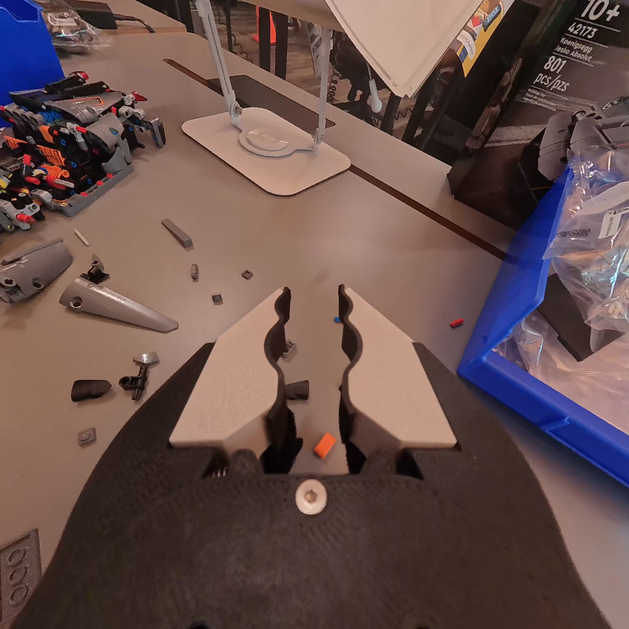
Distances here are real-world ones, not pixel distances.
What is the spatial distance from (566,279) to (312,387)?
194 mm

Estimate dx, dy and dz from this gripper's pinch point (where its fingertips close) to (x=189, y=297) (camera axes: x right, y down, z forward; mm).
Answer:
(-112, 0, 83)

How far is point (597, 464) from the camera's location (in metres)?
0.177

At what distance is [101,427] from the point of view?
0.560ft

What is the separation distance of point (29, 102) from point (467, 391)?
0.431 metres

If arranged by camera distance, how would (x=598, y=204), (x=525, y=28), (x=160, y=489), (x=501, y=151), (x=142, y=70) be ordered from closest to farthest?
(x=160, y=489) < (x=598, y=204) < (x=501, y=151) < (x=142, y=70) < (x=525, y=28)

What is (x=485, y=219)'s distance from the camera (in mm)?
386

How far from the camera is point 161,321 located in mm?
213

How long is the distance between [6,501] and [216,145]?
1.366 feet

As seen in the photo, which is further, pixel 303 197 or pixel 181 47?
pixel 181 47

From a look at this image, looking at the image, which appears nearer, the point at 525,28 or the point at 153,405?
the point at 153,405

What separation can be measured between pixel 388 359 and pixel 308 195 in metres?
0.319

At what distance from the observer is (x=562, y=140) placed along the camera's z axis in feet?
0.984

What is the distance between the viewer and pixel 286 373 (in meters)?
0.210

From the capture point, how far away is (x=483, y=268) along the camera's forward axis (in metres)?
0.322

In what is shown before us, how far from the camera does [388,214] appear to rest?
35.4cm

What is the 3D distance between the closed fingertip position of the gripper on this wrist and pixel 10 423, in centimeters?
20.7

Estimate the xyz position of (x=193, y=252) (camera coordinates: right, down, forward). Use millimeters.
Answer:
(-121, -62, 265)

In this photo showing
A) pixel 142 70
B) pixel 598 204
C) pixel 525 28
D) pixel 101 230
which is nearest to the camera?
pixel 598 204

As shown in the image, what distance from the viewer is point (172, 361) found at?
0.201 meters

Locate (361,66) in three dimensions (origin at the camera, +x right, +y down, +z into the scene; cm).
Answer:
(29.5, -154.7, 164.3)

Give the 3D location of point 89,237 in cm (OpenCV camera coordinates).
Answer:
(-21.8, -7.5, 25.5)

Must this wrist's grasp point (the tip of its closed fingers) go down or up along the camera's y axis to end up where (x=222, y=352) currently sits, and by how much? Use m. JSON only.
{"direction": "down", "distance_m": 0.028}

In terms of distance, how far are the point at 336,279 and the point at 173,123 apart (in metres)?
0.368

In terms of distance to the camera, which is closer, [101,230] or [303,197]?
[101,230]

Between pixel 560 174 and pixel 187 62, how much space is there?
699mm

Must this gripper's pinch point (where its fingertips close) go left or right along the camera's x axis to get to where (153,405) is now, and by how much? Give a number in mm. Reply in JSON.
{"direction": "left", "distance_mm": 44}
